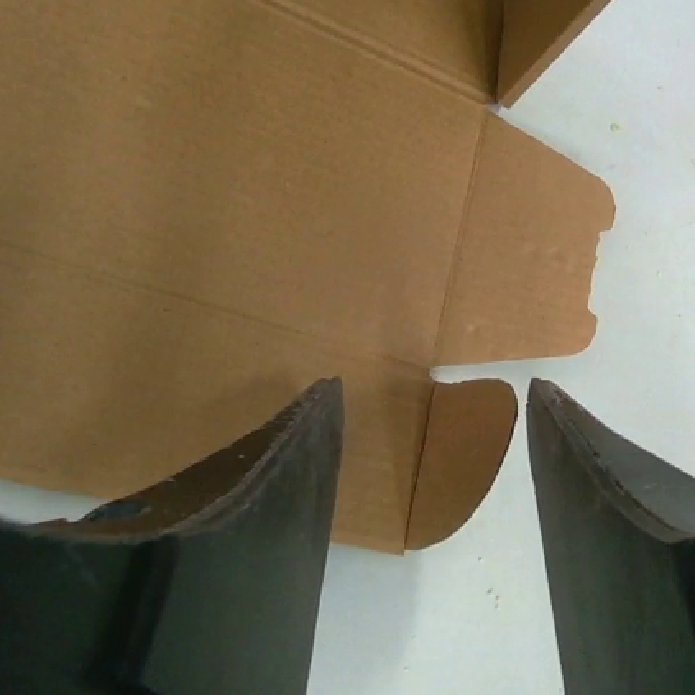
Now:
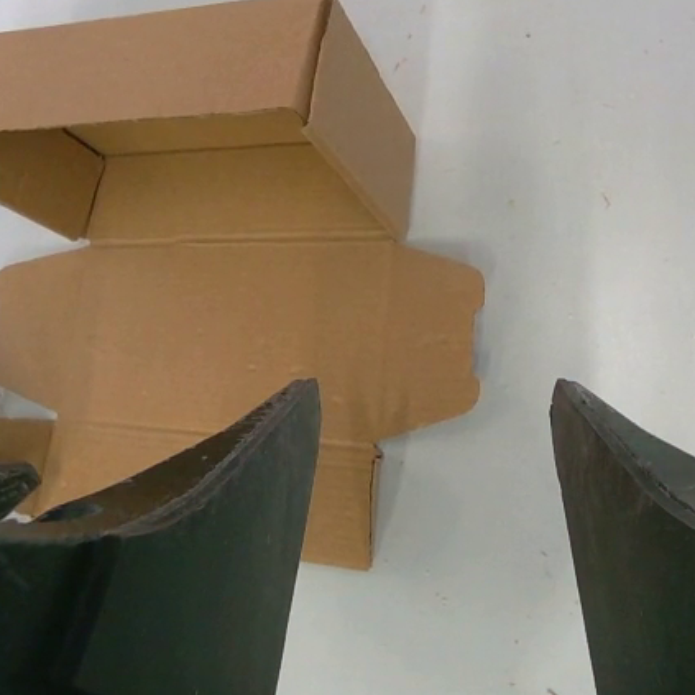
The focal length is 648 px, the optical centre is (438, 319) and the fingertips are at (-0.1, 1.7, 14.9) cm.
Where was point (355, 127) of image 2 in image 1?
out of view
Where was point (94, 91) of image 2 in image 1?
out of view
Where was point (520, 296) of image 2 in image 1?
[617, 234]
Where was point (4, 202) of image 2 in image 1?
out of view
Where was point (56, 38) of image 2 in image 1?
out of view
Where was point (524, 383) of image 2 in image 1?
[611, 335]
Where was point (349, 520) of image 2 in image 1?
[385, 478]
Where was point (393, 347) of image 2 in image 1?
[477, 243]
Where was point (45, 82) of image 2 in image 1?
out of view
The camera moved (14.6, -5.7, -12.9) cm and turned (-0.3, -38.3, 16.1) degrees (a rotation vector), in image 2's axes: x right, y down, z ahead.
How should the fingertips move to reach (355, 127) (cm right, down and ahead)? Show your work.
In image 1: out of view, so can't triangulate
Depth ≈ 23.9 cm
Right of the camera = (x - centre x) * depth / focal length = (355 - 438) * 23.9 / 648 = -3.1 cm
Down from the camera = (y - centre y) * depth / focal length = (127 - 319) * 23.9 / 648 = -7.1 cm
From the fingertips = (right, down, depth) - fingertips = (-3.1, -7.1, 23.9) - (-0.1, 1.7, 14.9) = (-3.0, -8.8, 9.0) cm
Would closing now pinch that exact spot? no
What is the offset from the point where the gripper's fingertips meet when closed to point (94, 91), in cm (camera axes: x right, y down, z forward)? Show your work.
In image 1: out of view, so can't triangulate
Depth ≈ 23.4 cm
Right of the camera = (x - centre x) * depth / focal length = (94 - 438) * 23.4 / 648 = -12.4 cm
Down from the camera = (y - centre y) * depth / focal length = (91 - 319) * 23.4 / 648 = -8.2 cm
From the fingertips = (right, down, depth) - fingertips = (-12.4, -8.2, 23.4) - (-0.1, 1.7, 14.9) = (-12.3, -9.9, 8.5) cm
Would closing now pinch that exact spot? no
